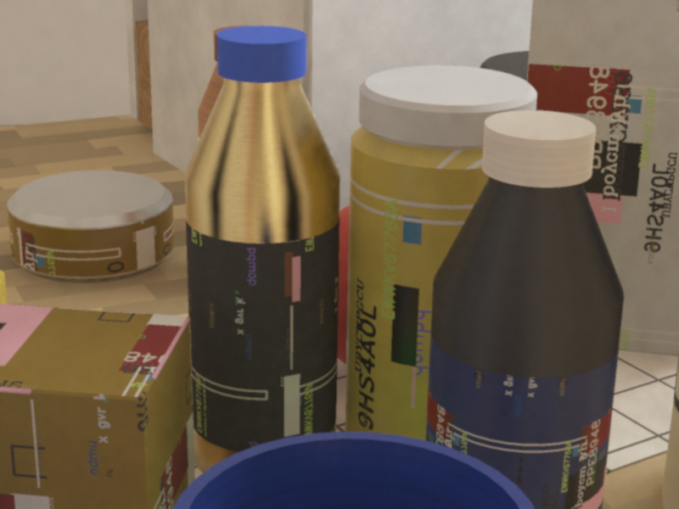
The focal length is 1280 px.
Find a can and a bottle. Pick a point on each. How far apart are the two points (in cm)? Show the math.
Can: pixel (91, 226), depth ≈ 62.9 cm
Bottle: pixel (530, 317), depth ≈ 34.0 cm
Offset across the image ≈ 17.6 cm
Depth offset = 62.9 - 34.0 = 28.9 cm
Total distance = sqrt(offset across the image^2 + depth offset^2) = sqrt(17.6^2 + 28.9^2) = 33.8 cm
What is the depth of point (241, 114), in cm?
42.4
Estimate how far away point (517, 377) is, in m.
0.346
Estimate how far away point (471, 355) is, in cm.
35.0
